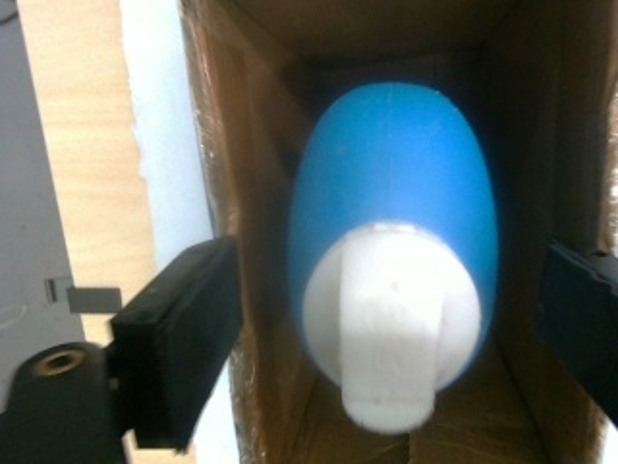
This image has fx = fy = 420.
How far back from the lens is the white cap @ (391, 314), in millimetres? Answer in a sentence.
The range from the camera to the white cap @ (391, 314) is 67 millimetres.

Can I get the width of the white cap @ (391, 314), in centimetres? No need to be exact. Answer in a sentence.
The white cap @ (391, 314) measures 3 centimetres across.

